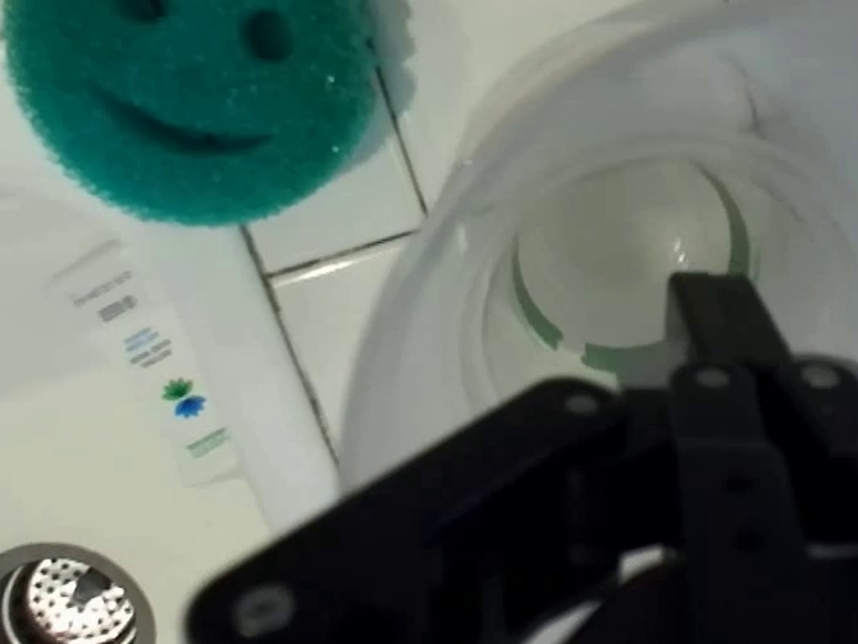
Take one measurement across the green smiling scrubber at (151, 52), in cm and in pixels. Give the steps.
True size ≈ 9.4 cm
Edges: (14, 86), (365, 1)
Size in the image = √((365 - 14)² + (86 - 1)²) = 361 px
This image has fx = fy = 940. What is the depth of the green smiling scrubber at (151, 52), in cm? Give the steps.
Depth = focal length × true size / size in the image = 940 × 9.4 / 361 = 24.5 cm
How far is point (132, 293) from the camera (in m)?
0.45
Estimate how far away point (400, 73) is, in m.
0.29
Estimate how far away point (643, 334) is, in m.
0.32
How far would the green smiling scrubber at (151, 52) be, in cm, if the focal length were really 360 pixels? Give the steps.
Depth = focal length × true size / size in the image = 360 × 9.4 / 361 = 9.4 cm
